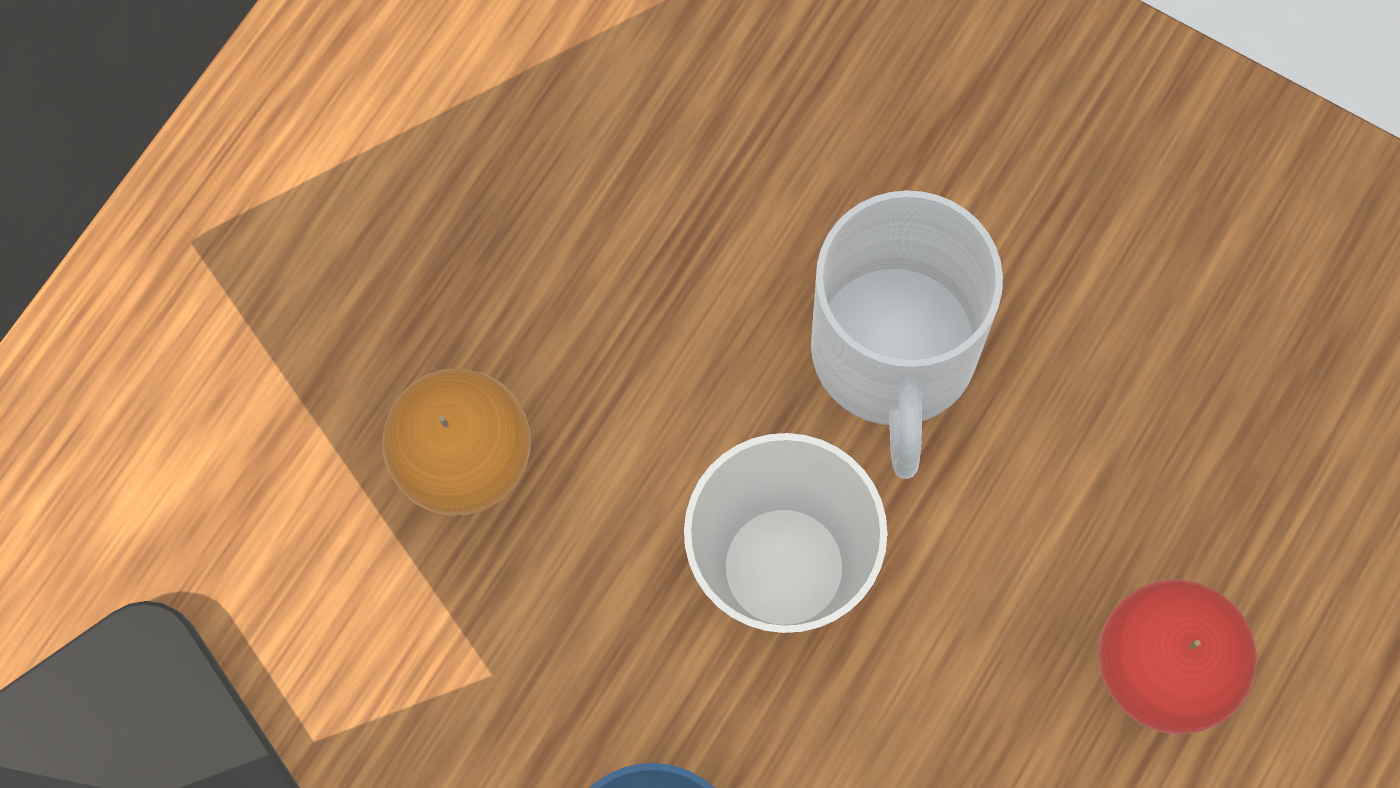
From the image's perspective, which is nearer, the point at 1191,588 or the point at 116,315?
the point at 1191,588

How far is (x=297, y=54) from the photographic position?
94.8cm

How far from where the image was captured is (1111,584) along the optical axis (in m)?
0.862

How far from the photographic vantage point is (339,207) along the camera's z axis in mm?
925

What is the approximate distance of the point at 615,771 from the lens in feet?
2.686

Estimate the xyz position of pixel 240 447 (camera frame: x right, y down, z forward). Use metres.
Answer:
(-0.217, 0.025, 0.894)

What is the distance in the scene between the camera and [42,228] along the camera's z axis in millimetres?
1147

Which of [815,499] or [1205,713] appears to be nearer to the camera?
[1205,713]

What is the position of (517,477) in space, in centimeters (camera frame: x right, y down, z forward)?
(-8.2, 3.8, 85.2)

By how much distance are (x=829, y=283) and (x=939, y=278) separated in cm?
6.0

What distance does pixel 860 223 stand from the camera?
82.9 cm

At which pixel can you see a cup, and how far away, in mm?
[785, 532], 870 mm

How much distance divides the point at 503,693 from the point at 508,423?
0.124 metres

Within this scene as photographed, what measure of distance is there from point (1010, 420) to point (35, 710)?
46.4cm

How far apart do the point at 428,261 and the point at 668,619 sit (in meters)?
0.210

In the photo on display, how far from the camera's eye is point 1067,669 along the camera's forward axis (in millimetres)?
852

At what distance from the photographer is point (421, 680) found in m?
0.861
